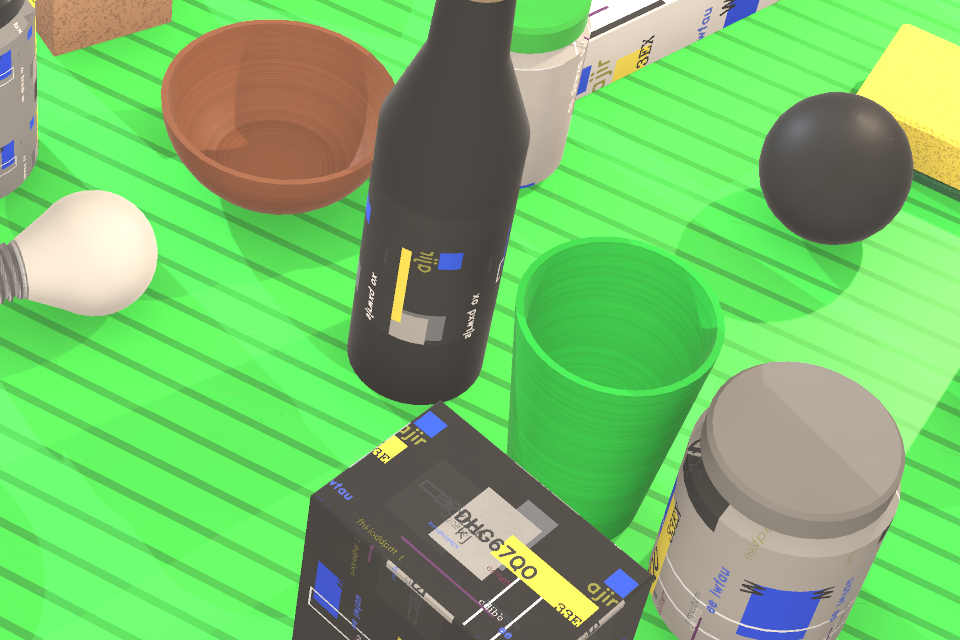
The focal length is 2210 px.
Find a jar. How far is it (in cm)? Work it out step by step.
Location: (777, 507)
Endpoints: (676, 478), (879, 545)
Apparent span = √((879 - 676)² + (545 - 478)²) = 214 px
Actual span ≈ 8.0 cm
Depth = focal length · actual span / apparent span = 2210 · 8.0 / 214 = 82.6 cm
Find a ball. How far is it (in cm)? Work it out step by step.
Location: (836, 168)
Endpoints: (759, 168), (912, 168)
Apparent span = 912 - 759 = 153 px
Actual span ≈ 6.9 cm
Depth = focal length · actual span / apparent span = 2210 · 6.9 / 153 = 99.7 cm
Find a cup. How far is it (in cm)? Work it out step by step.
Location: (611, 341)
Endpoints: (514, 331), (684, 419)
Apparent span = √((684 - 514)² + (419 - 331)²) = 191 px
Actual span ≈ 7.5 cm
Depth = focal length · actual span / apparent span = 2210 · 7.5 / 191 = 86.8 cm
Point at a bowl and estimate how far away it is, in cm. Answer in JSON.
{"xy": [275, 113], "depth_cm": 104.8}
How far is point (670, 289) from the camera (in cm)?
87.8
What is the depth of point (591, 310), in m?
0.897
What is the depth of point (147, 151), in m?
1.030
